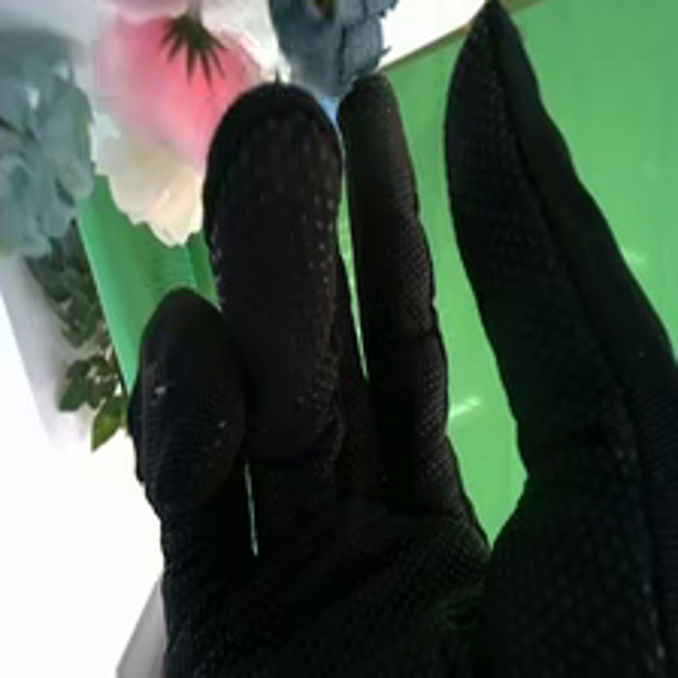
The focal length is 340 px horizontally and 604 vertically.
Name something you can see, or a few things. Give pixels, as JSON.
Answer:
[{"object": "pink flower", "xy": [171, 95]}, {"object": "cream flower", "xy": [155, 183]}]

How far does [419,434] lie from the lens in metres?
0.106

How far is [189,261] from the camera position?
2.962 ft
